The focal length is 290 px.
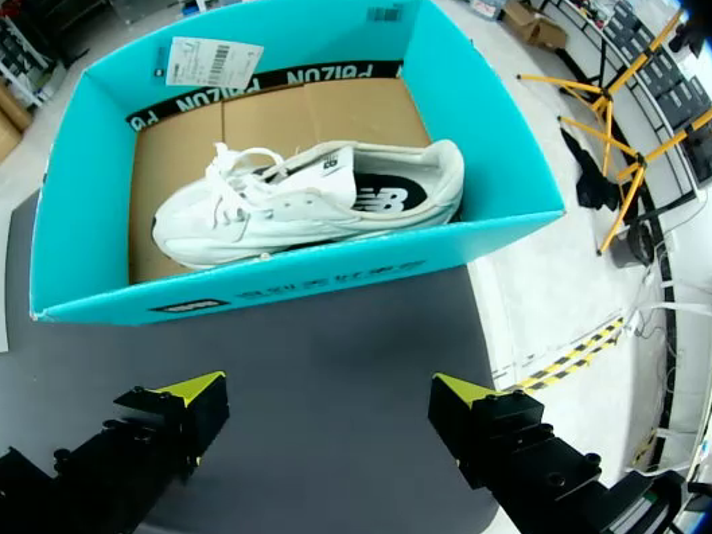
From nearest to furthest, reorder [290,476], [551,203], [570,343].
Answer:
[551,203]
[290,476]
[570,343]

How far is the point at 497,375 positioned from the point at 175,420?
127.3cm

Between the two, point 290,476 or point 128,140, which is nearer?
point 290,476

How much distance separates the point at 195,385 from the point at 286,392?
19.6 cm

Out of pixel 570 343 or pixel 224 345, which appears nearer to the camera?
pixel 224 345

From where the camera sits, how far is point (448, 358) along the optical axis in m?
0.285

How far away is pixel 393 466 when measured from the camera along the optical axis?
256 mm

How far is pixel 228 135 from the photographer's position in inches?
12.03

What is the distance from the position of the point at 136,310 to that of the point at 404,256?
0.197 meters

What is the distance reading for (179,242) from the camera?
22.0cm

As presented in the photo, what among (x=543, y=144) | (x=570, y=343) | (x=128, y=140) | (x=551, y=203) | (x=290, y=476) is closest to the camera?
(x=551, y=203)

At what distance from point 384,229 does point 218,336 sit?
19.9cm

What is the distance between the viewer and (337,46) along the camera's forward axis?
27.2 centimetres

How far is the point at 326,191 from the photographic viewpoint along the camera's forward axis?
185 mm

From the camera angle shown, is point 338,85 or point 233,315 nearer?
point 233,315

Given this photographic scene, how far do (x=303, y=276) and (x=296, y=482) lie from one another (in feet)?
0.784

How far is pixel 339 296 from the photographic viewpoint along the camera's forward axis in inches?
11.29

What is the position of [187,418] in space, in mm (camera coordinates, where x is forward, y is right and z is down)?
(67, -50, 46)

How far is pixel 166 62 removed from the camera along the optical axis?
0.208 metres

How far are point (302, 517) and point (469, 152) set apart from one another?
439 millimetres

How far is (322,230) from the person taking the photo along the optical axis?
201mm

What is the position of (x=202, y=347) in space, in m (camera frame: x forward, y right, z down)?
(0.261, -0.161, 0.085)

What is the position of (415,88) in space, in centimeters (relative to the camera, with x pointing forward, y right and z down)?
(31.8, 8.3, -23.5)
